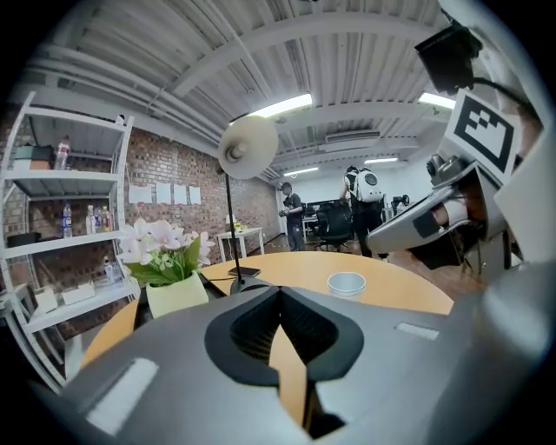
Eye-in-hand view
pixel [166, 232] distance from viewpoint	18.2cm.
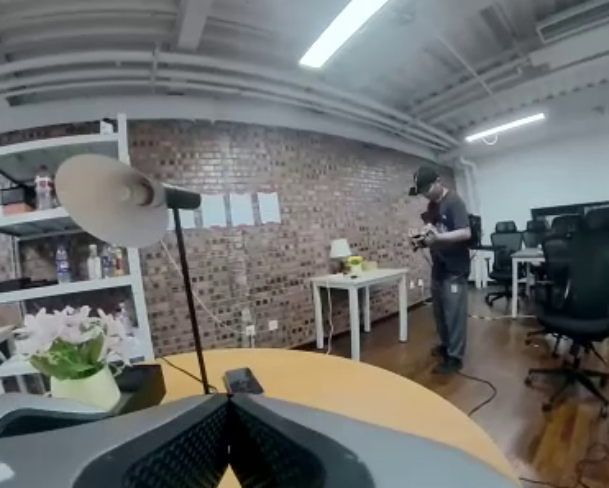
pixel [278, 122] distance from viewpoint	246.0cm.
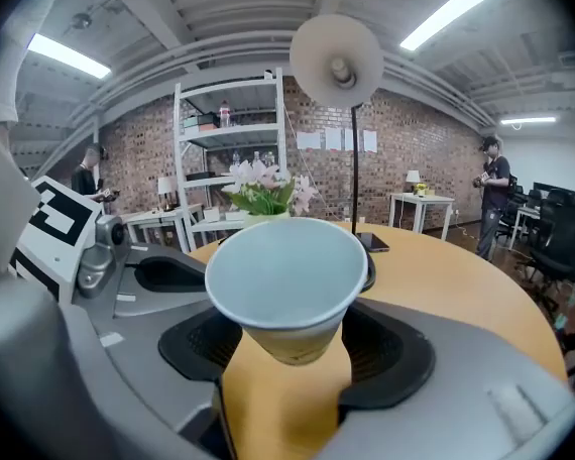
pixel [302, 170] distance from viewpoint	178.8cm.
